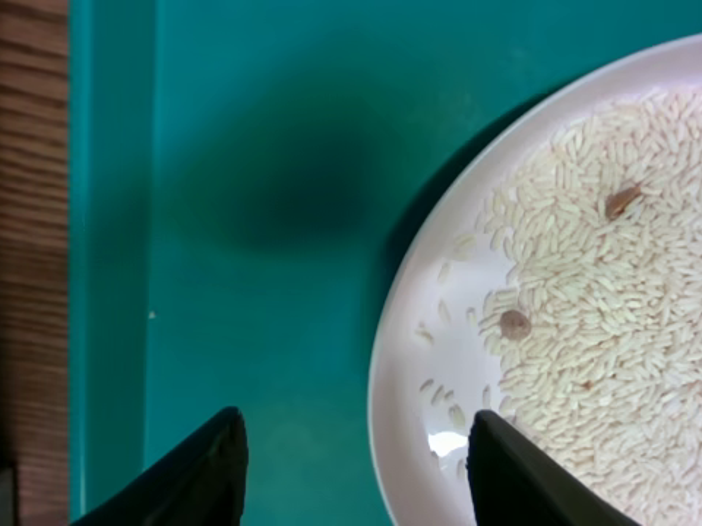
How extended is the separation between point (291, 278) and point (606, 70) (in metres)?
0.10

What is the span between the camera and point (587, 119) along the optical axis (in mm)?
132

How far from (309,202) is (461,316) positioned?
5.8 cm

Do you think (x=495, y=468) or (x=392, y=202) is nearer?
(x=495, y=468)

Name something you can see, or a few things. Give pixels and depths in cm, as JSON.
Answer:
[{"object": "white plate", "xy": [407, 364], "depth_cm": 14.8}, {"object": "teal tray", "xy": [271, 174], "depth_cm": 13.9}]

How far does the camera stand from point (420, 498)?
155 mm

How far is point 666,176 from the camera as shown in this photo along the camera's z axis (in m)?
0.14

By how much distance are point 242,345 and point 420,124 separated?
0.283 feet

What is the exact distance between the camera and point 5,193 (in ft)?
0.46

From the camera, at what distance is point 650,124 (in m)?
0.13

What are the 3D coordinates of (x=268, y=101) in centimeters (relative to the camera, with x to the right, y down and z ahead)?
(-2.3, -4.6, 13.4)

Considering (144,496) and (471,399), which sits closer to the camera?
(144,496)

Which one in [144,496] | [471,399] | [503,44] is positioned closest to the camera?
[144,496]

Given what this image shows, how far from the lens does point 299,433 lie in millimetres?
156

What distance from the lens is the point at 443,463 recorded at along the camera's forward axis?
0.16m

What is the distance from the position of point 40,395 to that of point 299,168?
11.3cm

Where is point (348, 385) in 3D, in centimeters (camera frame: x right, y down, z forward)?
(-0.1, 3.9, 15.2)

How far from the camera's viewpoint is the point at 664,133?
134 mm
